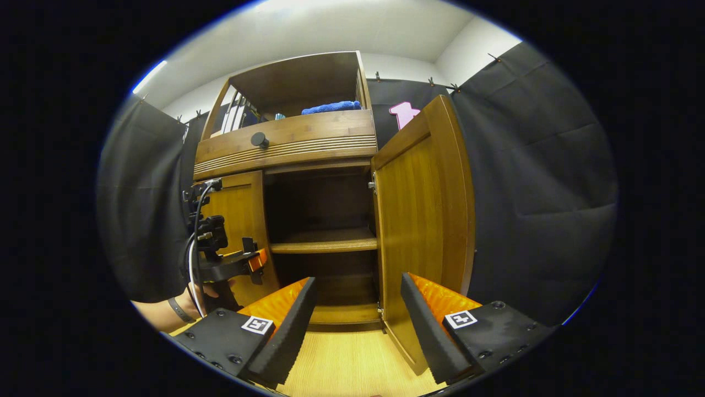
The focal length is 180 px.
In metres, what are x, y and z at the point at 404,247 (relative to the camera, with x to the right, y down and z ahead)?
(0.080, 0.079, 0.262)

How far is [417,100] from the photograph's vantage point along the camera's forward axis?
0.86m

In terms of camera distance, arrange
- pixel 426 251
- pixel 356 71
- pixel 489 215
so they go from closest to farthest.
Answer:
pixel 426 251 < pixel 356 71 < pixel 489 215

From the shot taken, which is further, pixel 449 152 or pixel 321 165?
pixel 321 165

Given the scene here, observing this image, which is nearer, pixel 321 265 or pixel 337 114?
pixel 337 114

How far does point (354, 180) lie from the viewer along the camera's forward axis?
75.3 cm

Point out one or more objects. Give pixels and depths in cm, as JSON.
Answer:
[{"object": "round dark knob", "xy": [259, 139], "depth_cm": 34.6}, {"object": "wooden shelf", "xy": [325, 241], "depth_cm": 47.4}, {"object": "blue cloth", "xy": [330, 106], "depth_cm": 42.6}]

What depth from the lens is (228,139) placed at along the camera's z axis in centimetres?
37.5

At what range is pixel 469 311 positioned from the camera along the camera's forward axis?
6.2 cm

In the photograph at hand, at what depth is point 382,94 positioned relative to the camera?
0.85 metres

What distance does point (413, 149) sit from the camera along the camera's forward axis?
20.1 centimetres

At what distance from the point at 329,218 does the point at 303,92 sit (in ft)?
2.32

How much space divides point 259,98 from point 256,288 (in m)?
0.94

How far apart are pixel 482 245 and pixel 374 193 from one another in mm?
846

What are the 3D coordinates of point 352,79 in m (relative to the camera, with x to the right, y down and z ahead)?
(-0.007, -0.629, 0.613)

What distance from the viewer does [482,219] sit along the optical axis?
2.648 ft

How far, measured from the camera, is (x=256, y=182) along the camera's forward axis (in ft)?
1.24

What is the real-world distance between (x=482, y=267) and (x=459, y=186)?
3.382 ft
